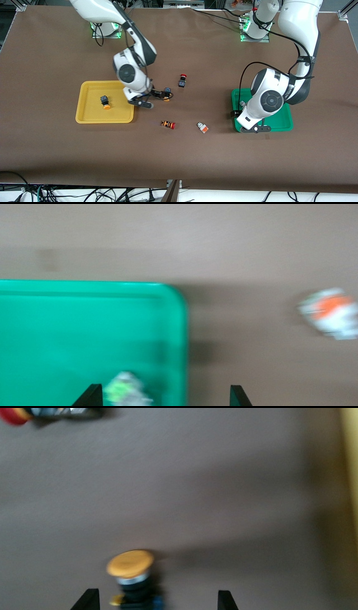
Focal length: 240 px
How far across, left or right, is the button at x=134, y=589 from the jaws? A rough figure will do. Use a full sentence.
Relative to the jaws, the side-to-side position of the button at x=134, y=589 is 1 inch to the left.
